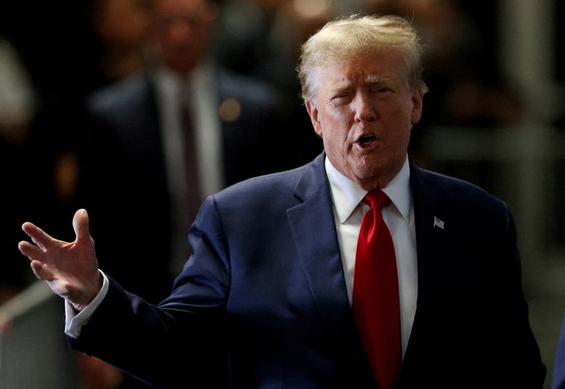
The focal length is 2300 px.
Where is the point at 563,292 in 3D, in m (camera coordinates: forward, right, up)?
(14.56, 1.78, -0.62)

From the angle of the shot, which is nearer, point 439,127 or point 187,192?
point 187,192

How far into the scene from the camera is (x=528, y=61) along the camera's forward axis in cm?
1566

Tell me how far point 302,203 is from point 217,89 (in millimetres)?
3352

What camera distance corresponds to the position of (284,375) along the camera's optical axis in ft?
18.1

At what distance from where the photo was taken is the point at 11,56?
10.6 m

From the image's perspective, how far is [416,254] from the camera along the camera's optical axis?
5.64 meters

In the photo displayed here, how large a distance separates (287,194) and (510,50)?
989cm

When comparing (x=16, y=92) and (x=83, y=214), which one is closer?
(x=83, y=214)

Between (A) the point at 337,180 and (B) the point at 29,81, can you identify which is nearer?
(A) the point at 337,180

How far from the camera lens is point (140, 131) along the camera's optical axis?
890 centimetres

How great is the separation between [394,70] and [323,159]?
43cm

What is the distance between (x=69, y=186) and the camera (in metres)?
9.17

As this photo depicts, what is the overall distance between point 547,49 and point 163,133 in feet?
23.1

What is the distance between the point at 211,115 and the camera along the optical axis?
9.06 m

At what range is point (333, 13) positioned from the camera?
10.8 meters

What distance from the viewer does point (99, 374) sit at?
8.86 meters

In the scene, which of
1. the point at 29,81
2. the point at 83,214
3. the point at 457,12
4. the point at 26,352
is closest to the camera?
the point at 83,214

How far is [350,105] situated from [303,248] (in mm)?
370

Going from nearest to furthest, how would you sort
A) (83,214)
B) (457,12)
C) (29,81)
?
(83,214) → (29,81) → (457,12)

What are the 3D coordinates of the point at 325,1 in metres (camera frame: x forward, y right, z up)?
(11.41, 0.21, 0.95)

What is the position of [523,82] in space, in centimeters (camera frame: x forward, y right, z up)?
(1551, 162, 75)

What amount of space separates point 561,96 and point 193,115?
6532 millimetres
